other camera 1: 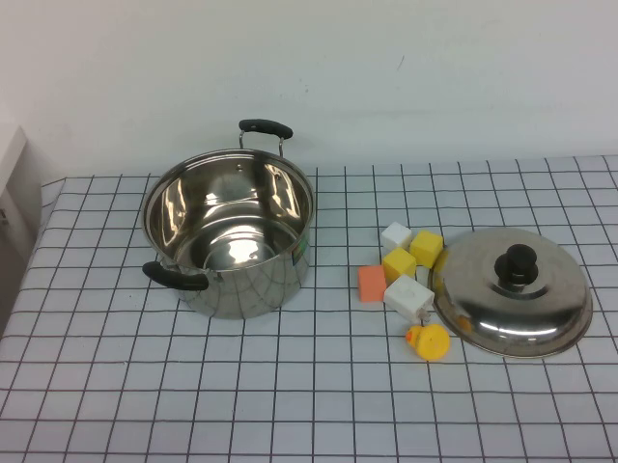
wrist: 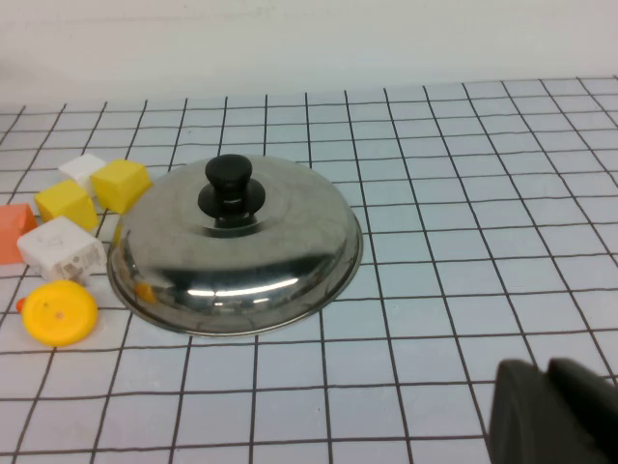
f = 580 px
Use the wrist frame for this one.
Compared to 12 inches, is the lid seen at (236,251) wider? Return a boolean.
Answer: false
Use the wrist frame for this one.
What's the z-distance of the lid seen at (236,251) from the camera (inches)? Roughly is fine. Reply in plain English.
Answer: The distance between the lens and the lid seen at (236,251) is 17 inches.
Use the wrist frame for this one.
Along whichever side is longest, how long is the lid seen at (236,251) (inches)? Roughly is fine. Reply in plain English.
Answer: Along its longest axis, the lid seen at (236,251) measures 8 inches.
